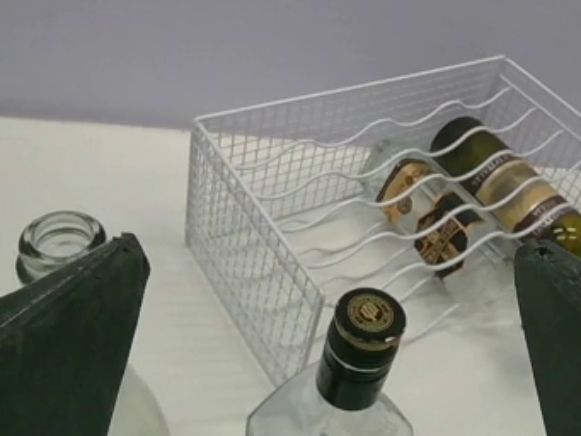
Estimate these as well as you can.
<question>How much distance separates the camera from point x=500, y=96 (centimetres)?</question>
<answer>74.2 cm.</answer>
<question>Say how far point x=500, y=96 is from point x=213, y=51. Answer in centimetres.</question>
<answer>32.6 cm.</answer>
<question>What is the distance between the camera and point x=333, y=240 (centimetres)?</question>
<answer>67.6 cm.</answer>
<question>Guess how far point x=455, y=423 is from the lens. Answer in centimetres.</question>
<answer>54.9 cm.</answer>
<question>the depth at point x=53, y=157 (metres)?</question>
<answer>0.714 m.</answer>
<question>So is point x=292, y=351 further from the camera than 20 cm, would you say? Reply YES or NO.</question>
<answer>YES.</answer>
